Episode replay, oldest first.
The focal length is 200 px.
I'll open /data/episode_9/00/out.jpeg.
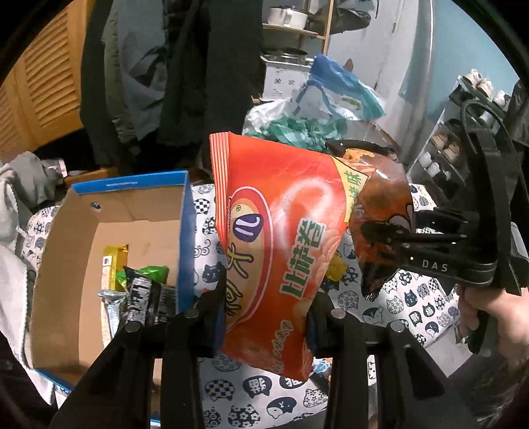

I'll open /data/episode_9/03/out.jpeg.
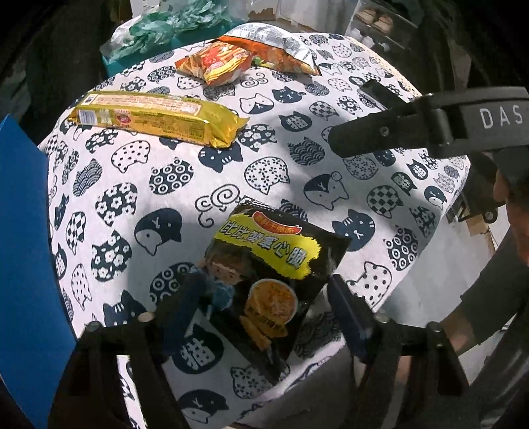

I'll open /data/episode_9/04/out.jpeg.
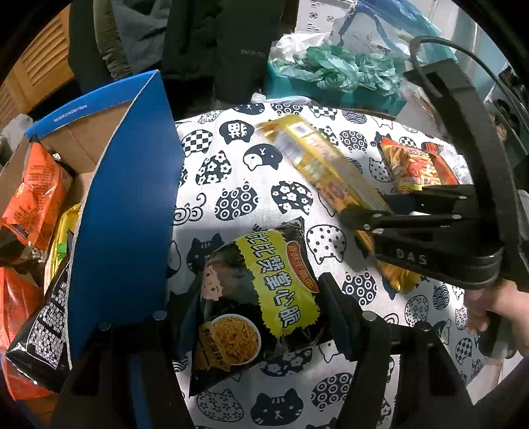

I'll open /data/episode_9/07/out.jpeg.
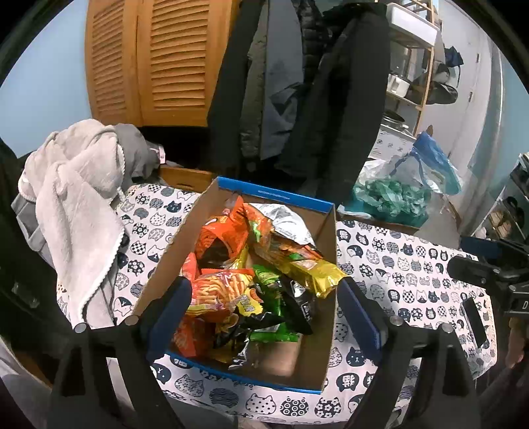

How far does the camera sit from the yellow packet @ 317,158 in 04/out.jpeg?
16.2 centimetres
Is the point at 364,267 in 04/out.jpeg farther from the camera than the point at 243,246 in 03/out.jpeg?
yes
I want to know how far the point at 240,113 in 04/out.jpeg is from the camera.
21.2 centimetres
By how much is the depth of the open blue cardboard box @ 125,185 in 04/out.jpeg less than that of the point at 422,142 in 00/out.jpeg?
95.2 centimetres
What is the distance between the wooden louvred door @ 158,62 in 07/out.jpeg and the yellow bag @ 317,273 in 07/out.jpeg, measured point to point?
83.4 centimetres
